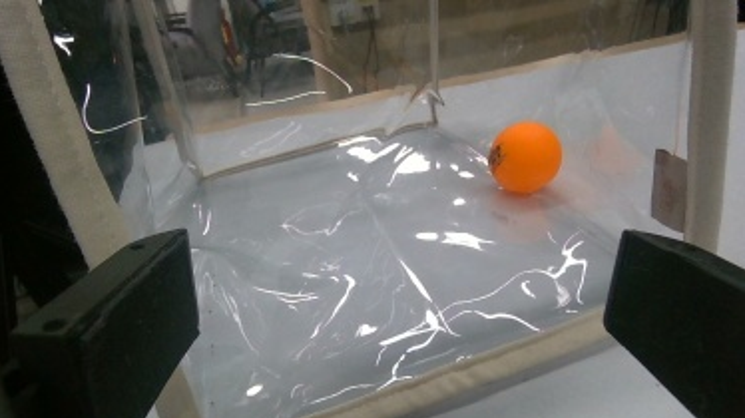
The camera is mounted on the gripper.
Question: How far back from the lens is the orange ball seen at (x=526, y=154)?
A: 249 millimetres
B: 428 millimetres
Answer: A

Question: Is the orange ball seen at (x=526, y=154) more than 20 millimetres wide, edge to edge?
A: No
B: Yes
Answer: B

